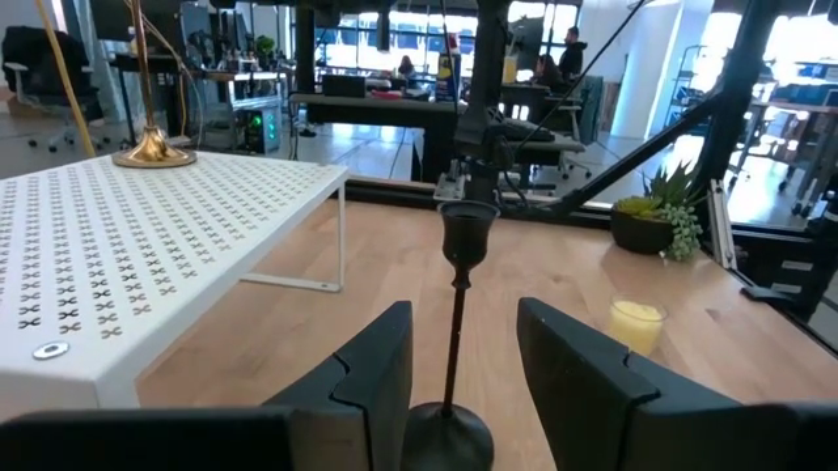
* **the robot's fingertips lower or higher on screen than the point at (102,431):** higher
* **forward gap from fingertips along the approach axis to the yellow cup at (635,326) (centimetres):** 24
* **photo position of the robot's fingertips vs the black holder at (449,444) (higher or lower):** higher
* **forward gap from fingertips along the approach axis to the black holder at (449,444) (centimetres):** 11
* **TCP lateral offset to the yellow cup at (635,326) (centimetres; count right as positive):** +18
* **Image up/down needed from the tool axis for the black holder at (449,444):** down
